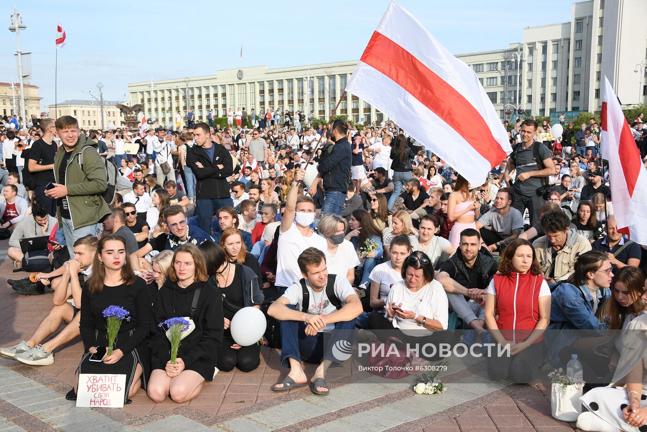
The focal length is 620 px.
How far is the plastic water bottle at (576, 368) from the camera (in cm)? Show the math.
Endpoints: (573, 354), (575, 383)
Physical span ≈ 22.1 cm
Apparent span = sqrt((575 - 573)^2 + (383 - 354)^2) = 29 px
Depth = focal length * physical span / apparent span = 620 * 22.1 / 29 = 472.5 cm
